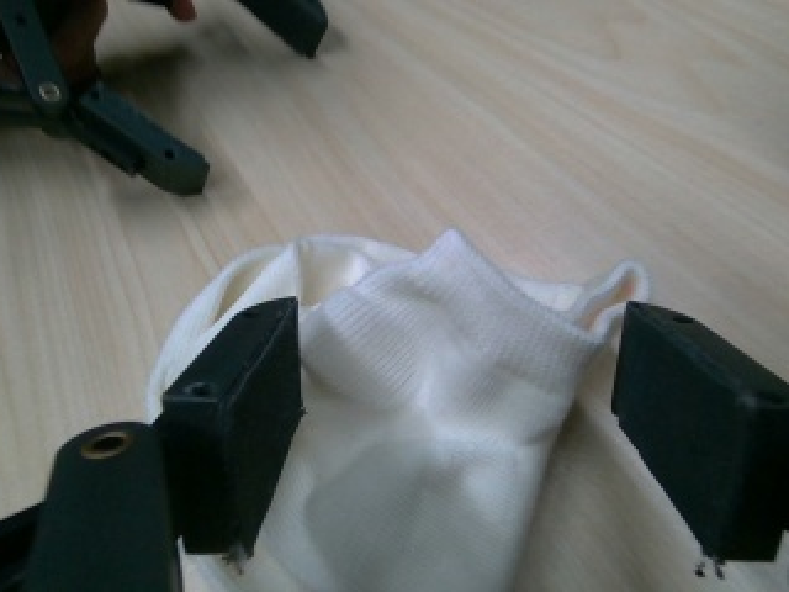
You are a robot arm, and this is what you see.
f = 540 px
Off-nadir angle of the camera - 36°
